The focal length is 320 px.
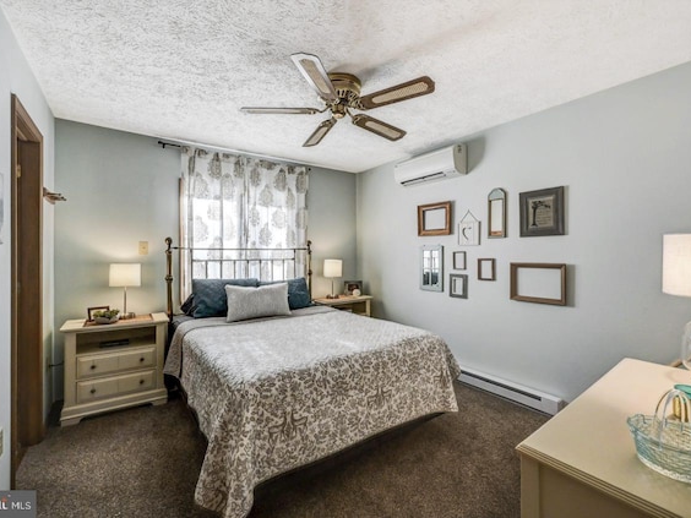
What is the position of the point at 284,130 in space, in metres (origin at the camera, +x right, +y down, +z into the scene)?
(-0.60, -1.27, 3.13)

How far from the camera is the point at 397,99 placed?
1.94 metres

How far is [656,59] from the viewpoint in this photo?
2044mm

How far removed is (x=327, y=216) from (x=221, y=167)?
1560mm

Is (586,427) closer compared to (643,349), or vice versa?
(586,427)

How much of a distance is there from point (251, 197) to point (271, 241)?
59 cm

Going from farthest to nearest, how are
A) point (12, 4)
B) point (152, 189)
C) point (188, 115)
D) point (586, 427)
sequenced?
point (152, 189) > point (188, 115) > point (12, 4) > point (586, 427)

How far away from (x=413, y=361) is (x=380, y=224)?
2540mm

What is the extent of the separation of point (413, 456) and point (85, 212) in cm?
351

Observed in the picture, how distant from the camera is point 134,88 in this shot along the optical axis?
7.78 feet

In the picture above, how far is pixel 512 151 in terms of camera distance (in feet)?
9.84

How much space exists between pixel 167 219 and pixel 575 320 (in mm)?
3976

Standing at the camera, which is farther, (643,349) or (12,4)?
(643,349)

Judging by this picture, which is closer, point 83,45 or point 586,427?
point 586,427

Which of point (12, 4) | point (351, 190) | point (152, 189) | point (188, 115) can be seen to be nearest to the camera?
point (12, 4)

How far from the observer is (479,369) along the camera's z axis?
331 cm

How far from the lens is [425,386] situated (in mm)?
2336

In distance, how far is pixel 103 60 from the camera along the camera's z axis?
2.03 metres

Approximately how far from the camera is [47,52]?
6.38ft

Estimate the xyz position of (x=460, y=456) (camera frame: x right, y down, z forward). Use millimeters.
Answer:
(768, 1325, 2149)

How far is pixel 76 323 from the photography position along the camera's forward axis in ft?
8.89

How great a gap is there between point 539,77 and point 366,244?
2911 millimetres

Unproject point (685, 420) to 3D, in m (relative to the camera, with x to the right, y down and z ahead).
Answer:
(1.11, 0.53, 1.05)
